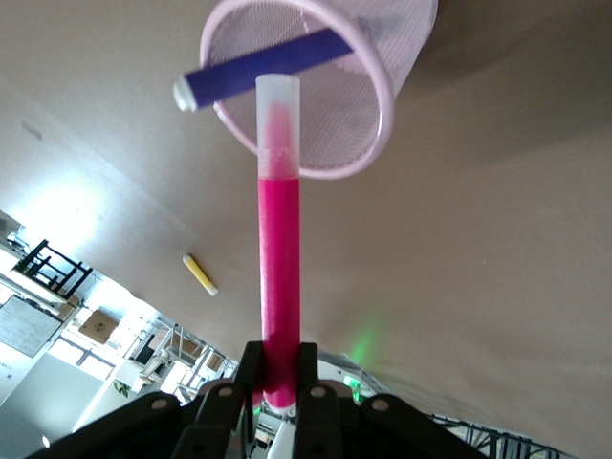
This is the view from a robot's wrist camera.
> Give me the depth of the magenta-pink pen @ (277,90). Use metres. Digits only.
0.122
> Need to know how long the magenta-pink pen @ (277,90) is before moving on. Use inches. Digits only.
5.0
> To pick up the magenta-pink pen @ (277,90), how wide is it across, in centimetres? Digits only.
1.4
